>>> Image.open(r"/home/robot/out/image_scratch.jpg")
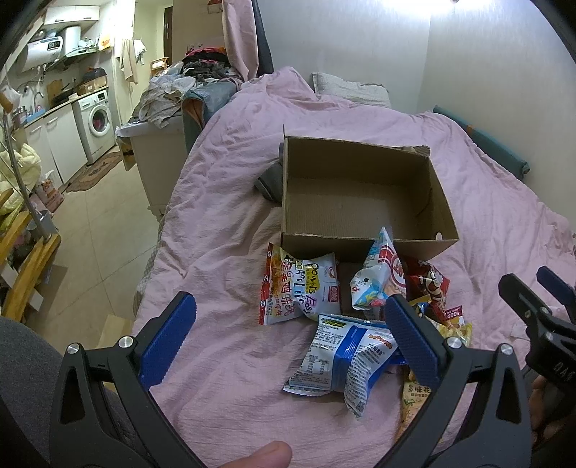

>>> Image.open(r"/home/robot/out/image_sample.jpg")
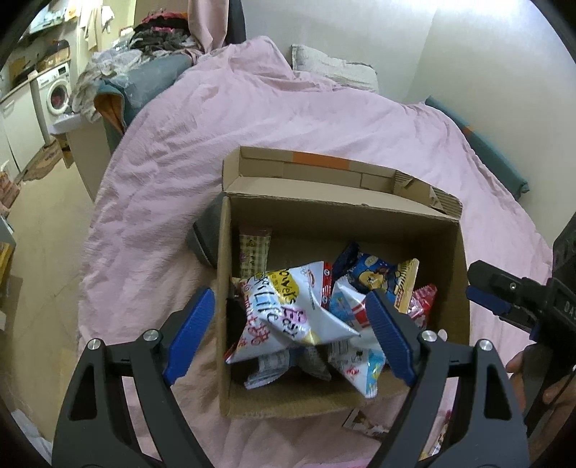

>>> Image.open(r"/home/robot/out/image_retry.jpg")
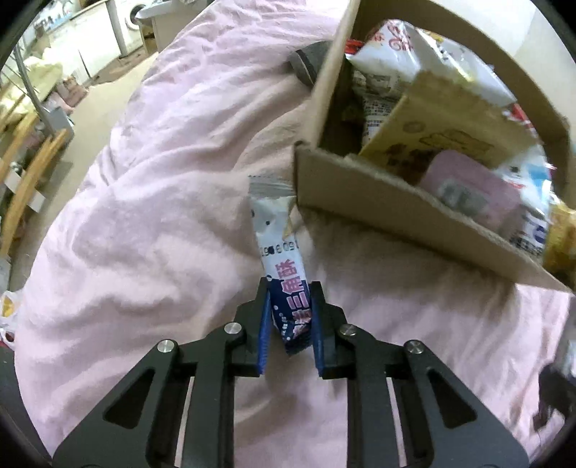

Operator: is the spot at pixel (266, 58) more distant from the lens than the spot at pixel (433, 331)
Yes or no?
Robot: yes
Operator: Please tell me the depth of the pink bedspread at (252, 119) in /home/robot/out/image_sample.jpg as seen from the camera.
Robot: 513 millimeters or so.
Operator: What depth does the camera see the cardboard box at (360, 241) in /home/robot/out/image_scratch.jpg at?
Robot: 271 millimeters from the camera.
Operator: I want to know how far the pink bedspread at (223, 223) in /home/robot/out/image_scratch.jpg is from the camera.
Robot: Roughly 380 millimeters from the viewpoint.
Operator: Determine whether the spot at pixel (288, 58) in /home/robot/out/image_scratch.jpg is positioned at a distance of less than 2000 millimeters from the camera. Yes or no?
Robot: yes
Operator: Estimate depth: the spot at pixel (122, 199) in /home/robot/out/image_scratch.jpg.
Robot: I'd estimate 1214 millimeters.
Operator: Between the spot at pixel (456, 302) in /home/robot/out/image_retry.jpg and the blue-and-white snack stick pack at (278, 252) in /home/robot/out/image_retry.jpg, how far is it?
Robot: Close to 139 millimeters.
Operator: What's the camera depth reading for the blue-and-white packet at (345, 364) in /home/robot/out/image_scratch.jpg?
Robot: It's roughly 169 millimeters from the lens.
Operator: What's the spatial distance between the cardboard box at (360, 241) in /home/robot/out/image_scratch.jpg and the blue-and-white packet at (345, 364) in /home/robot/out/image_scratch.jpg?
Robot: Around 152 millimeters.
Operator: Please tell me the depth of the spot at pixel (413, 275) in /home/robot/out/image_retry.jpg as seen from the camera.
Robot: The spot at pixel (413, 275) in /home/robot/out/image_retry.jpg sits about 130 millimeters away.
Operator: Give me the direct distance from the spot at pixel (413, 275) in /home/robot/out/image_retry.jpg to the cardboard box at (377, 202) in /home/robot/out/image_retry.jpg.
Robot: The distance is about 77 millimeters.
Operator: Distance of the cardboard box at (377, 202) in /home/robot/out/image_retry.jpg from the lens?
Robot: That's 85 millimeters.
